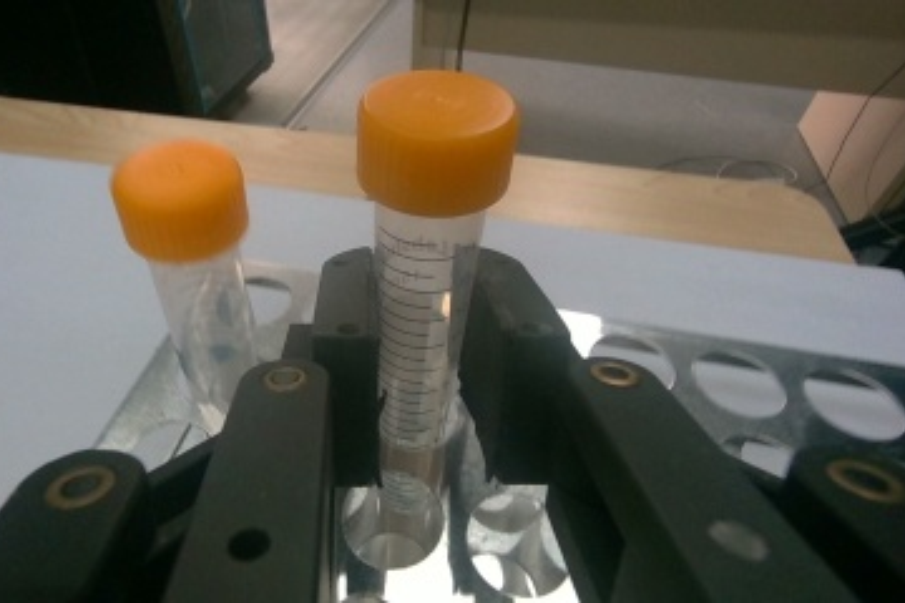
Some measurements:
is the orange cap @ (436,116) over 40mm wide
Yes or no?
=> no
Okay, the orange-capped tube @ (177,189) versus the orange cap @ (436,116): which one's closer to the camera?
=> the orange cap
